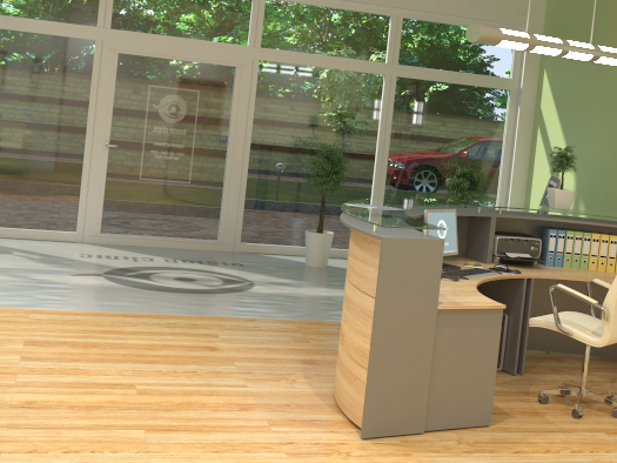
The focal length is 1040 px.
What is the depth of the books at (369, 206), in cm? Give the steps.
Endpoints: (343, 203), (385, 209)
Real size ~ 26.5 cm
Size in pixels = sqrt((385 - 343)**2 + (209 - 203)**2) = 42 px
Depth = focal length * real size / size in pixels = 1040 * 26.5 / 42 = 656.2 cm
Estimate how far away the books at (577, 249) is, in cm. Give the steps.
Endpoints: (579, 231), (575, 269)
Real size ~ 29.5 cm
Size in pixels = sqrt((579 - 575)**2 + (269 - 231)**2) = 38 px
Depth = focal length * real size / size in pixels = 1040 * 29.5 / 38 = 807.4 cm
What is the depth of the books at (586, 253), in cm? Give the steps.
Endpoints: (587, 231), (583, 270)
Real size ~ 29.8 cm
Size in pixels = sqrt((587 - 583)**2 + (270 - 231)**2) = 39 px
Depth = focal length * real size / size in pixels = 1040 * 29.8 / 39 = 794.7 cm
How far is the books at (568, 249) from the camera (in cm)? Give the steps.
Endpoints: (570, 229), (567, 268)
Real size ~ 29.8 cm
Size in pixels = sqrt((570 - 567)**2 + (268 - 229)**2) = 39 px
Depth = focal length * real size / size in pixels = 1040 * 29.8 / 39 = 794.7 cm
